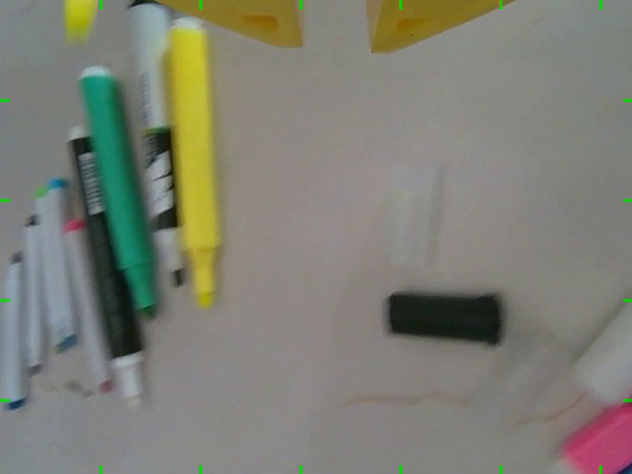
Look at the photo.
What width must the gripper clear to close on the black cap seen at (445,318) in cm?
1.5

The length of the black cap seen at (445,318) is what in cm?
3.8

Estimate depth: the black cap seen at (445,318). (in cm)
16.5

